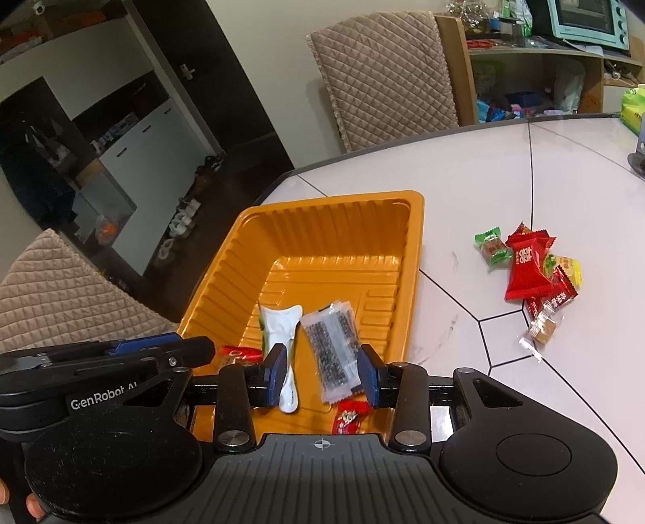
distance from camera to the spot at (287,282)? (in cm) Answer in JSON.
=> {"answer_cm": 35.1}
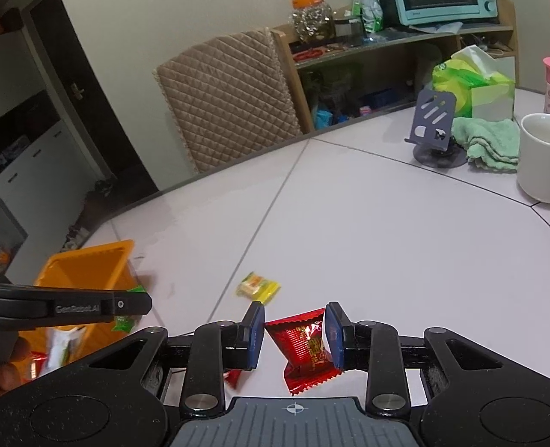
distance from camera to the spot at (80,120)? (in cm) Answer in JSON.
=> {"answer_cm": 264.7}
